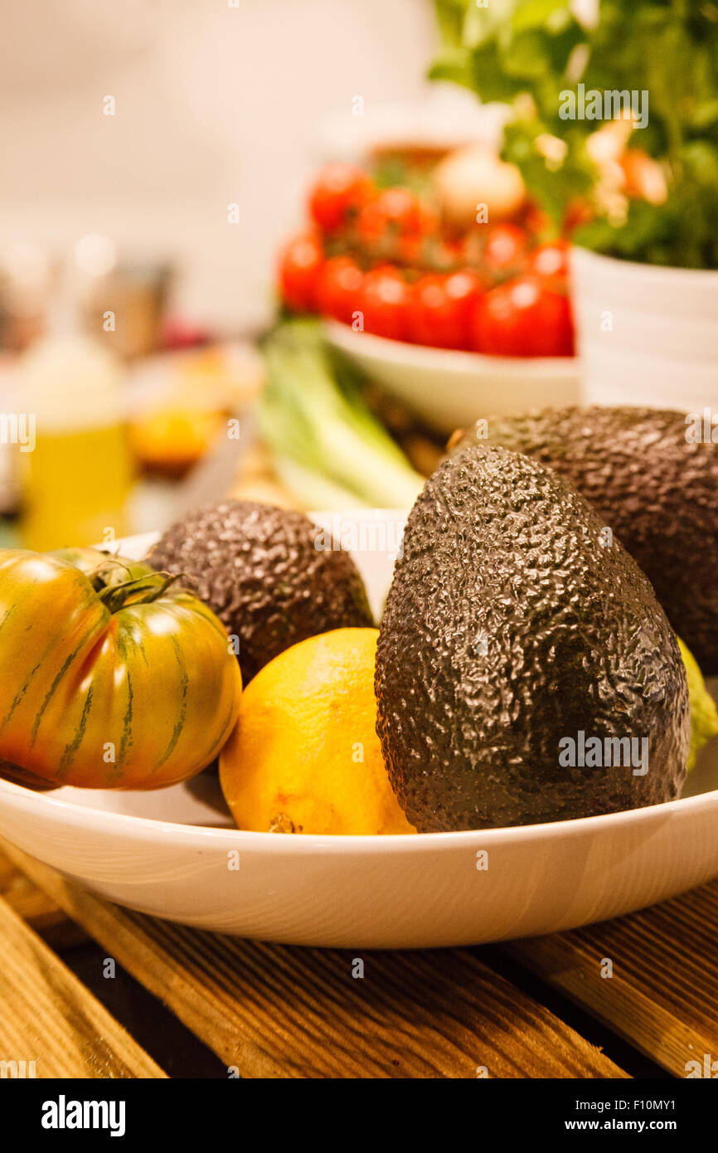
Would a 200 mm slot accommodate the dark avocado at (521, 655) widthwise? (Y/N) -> Y.
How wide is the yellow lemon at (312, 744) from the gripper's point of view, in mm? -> 62
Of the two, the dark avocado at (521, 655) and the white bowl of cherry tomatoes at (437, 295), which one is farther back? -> white bowl of cherry tomatoes
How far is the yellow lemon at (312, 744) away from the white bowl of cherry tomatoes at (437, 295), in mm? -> 409
